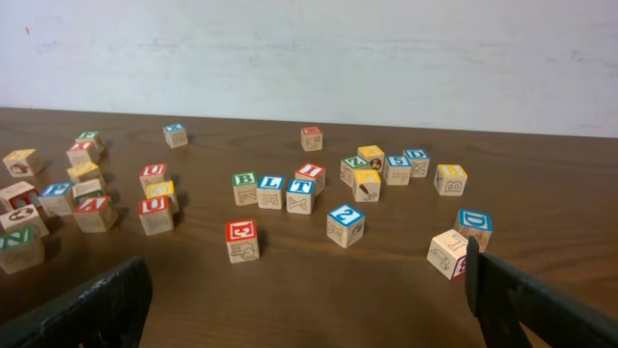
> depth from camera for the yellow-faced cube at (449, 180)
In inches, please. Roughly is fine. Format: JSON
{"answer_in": 16}
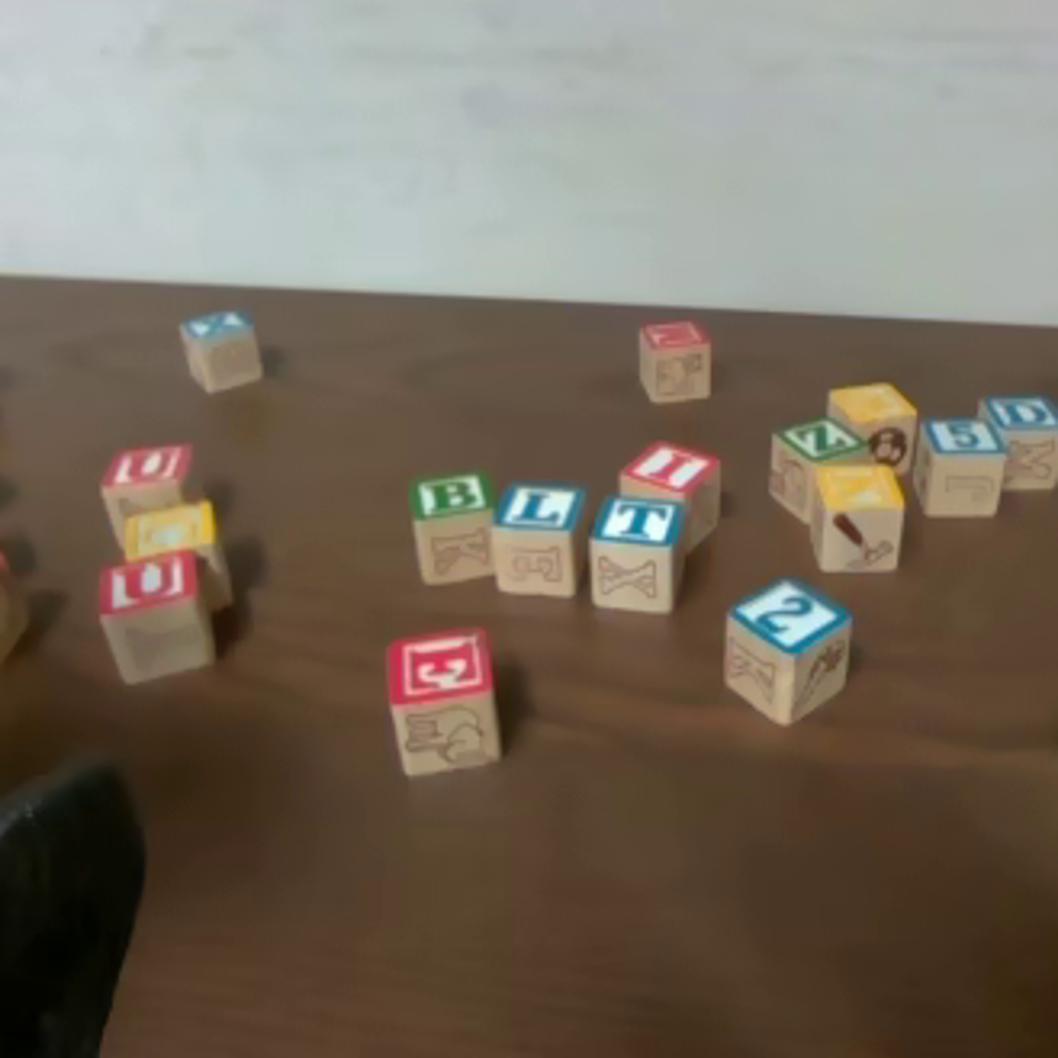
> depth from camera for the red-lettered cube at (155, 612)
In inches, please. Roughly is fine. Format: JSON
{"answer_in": 13}
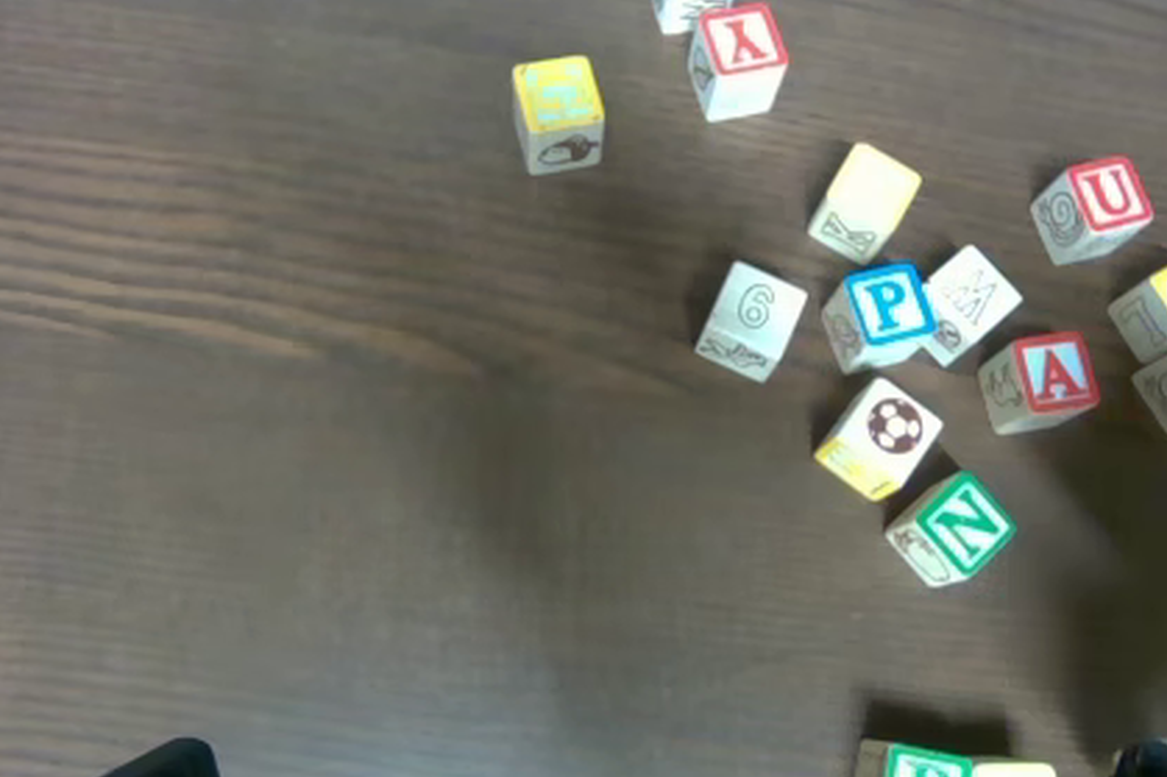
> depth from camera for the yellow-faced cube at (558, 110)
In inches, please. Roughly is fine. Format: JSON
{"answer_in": 13}
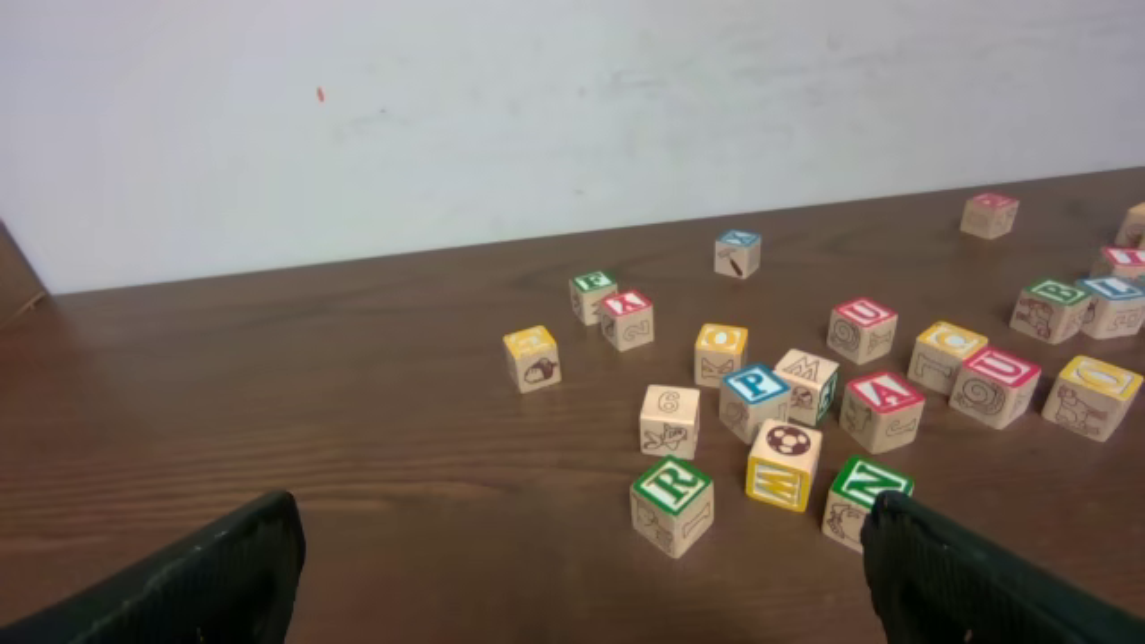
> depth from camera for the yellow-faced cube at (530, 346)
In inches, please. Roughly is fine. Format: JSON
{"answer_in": 15}
